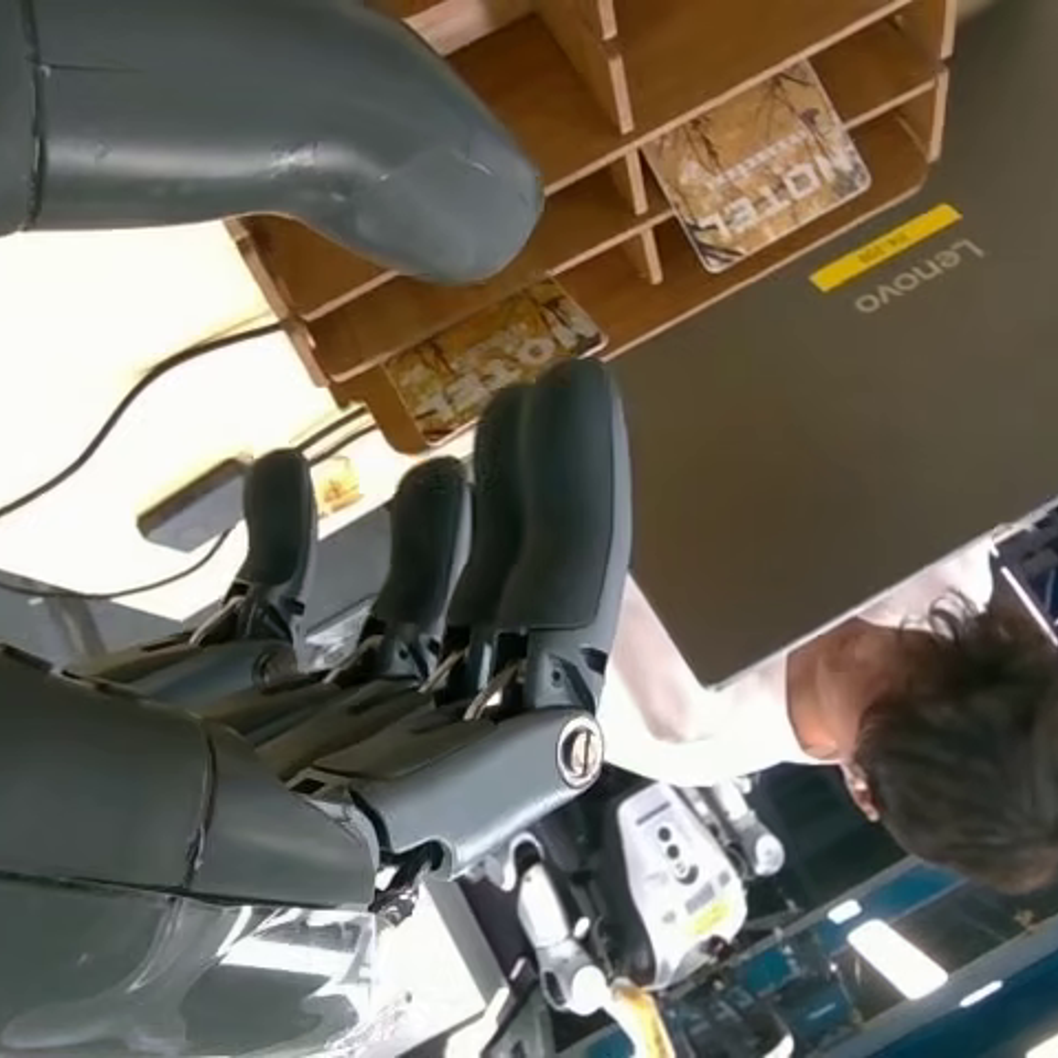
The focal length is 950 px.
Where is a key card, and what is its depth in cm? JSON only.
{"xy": [490, 360], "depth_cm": 25.9}
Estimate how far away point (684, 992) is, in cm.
204.8
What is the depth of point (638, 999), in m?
1.994
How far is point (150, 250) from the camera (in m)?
0.365
